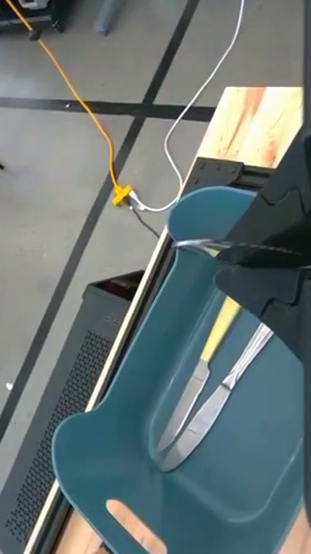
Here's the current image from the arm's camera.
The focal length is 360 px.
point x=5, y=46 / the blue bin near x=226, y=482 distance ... 3.27 m
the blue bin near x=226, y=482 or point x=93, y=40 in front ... the blue bin near x=226, y=482
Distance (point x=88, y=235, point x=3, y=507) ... 1.27 m
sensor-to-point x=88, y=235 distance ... 1.76 m
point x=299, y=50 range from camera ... 1.49 m
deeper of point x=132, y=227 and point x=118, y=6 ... point x=118, y=6
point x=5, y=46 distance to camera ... 2.75 m
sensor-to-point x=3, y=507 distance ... 0.66 m
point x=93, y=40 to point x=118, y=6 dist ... 0.23 m
